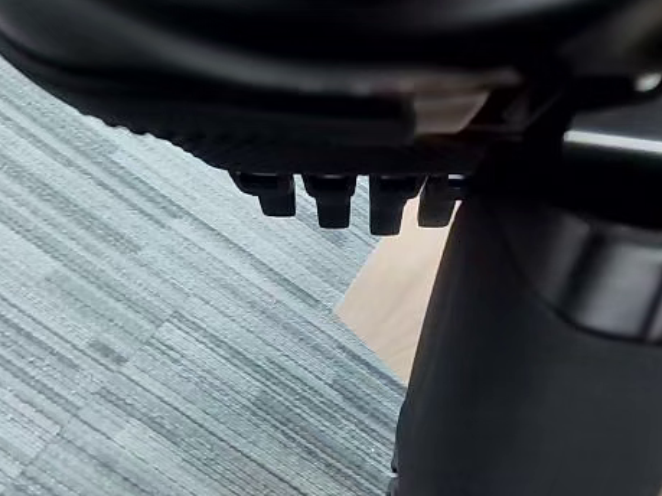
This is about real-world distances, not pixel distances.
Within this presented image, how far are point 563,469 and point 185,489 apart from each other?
0.541 meters

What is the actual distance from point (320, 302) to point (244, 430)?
0.676ft

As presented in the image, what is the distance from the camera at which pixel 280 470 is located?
1.693ft

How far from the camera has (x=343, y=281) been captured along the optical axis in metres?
0.670

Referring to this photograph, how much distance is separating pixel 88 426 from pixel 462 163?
56.0 centimetres

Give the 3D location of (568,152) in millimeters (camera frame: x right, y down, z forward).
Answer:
(26, -10, 45)

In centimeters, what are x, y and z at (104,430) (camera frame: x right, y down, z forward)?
(-25.6, 20.7, 49.4)

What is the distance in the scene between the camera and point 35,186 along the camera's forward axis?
614mm

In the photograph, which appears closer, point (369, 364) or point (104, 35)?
point (104, 35)

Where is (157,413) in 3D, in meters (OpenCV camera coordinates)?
(-0.206, 0.197, 0.515)

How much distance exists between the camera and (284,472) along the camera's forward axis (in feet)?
1.693

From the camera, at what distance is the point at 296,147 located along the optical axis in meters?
0.066

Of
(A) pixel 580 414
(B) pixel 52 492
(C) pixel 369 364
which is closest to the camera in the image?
(A) pixel 580 414

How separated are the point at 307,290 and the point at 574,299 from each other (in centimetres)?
61.2

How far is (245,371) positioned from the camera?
56.4cm

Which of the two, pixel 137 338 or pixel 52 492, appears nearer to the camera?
pixel 52 492

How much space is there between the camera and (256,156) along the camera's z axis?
75 millimetres

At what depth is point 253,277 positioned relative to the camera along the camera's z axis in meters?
0.632

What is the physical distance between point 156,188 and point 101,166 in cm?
7.9

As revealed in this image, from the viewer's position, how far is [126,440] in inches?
19.44

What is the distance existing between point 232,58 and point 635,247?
0.144 feet

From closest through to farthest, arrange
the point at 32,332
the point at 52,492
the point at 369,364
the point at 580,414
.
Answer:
the point at 580,414 → the point at 52,492 → the point at 32,332 → the point at 369,364

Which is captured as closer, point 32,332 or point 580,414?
point 580,414
